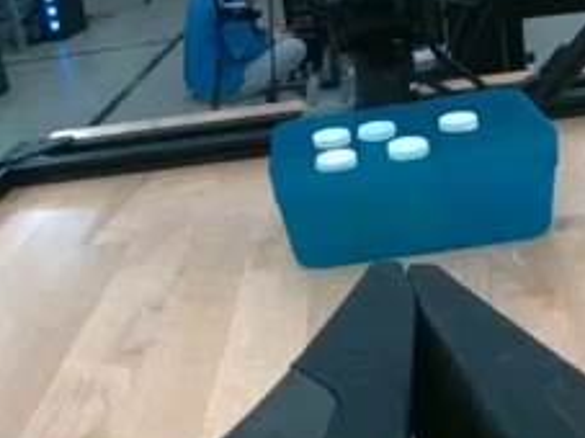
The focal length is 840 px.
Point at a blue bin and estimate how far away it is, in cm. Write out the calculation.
Pixel: (462, 199)
Edges: (277, 199), (555, 157)
Apparent size = √((555 − 277)² + (199 − 157)²) = 281 px
Actual size ≈ 17.3 cm
Distance from the camera = focal length × actual size / apparent size = 840 × 17.3 / 281 = 51.7 cm
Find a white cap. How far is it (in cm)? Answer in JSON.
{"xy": [411, 148], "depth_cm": 54.2}
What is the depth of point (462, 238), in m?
0.532
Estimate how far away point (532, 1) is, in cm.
109.8
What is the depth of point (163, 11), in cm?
554.8
